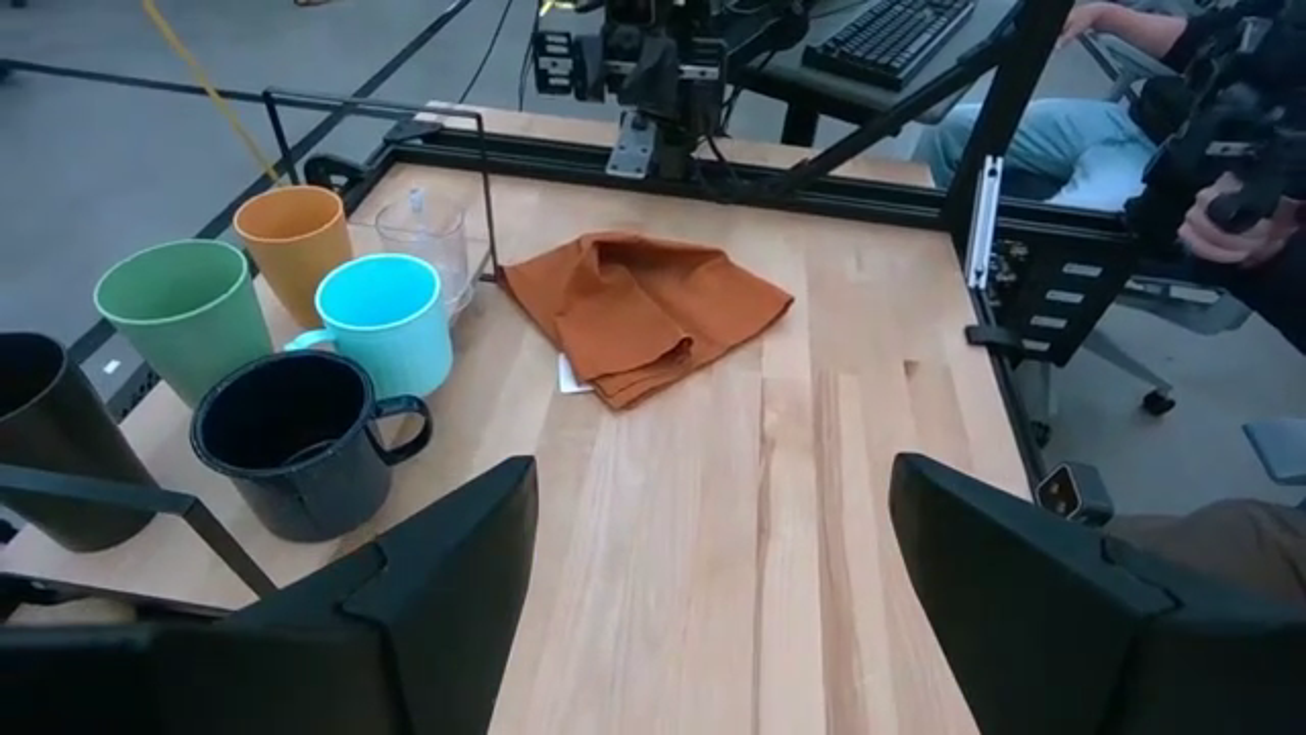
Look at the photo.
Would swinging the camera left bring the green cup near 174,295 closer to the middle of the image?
Yes.
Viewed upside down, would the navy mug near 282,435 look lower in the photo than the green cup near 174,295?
No.
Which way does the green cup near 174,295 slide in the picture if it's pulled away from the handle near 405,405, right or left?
Left.
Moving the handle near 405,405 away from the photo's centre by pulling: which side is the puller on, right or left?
Left.
